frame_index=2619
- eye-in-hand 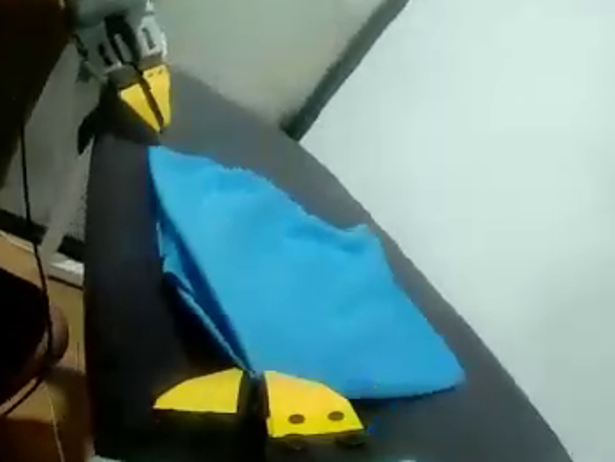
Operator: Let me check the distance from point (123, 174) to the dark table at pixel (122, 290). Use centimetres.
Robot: 11.6
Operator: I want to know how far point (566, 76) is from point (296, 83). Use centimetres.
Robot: 83.3
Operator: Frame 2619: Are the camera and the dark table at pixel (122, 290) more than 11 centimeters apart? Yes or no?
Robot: yes
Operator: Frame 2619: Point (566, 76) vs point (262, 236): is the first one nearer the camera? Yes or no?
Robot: no
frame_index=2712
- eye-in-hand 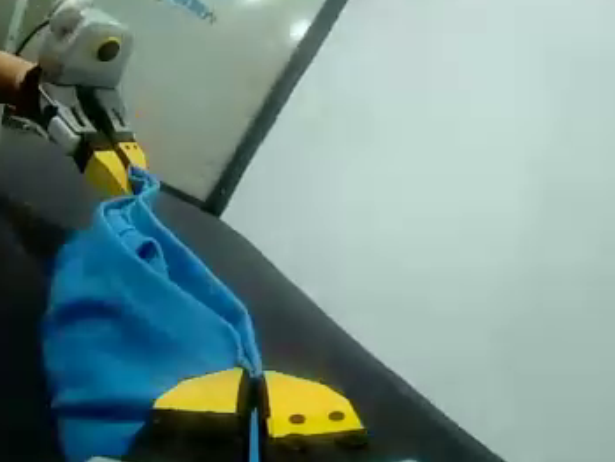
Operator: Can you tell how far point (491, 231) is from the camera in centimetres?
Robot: 61.3
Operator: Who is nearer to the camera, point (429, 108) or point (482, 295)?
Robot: point (482, 295)
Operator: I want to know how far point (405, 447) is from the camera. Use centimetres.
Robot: 37.0
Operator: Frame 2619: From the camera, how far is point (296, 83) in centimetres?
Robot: 115.5
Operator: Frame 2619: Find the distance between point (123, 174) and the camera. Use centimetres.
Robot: 24.0
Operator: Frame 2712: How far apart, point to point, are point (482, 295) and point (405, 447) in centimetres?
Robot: 31.8
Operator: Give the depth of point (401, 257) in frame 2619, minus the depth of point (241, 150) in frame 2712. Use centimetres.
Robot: -41.9
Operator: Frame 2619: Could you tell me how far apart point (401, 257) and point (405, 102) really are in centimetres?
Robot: 46.8
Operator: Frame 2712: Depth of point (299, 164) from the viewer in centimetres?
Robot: 102.1
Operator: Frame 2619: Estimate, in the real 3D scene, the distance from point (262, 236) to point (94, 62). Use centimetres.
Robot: 21.2
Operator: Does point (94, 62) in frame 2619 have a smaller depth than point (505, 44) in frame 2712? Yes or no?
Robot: yes
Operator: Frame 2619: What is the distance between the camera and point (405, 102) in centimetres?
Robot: 97.5
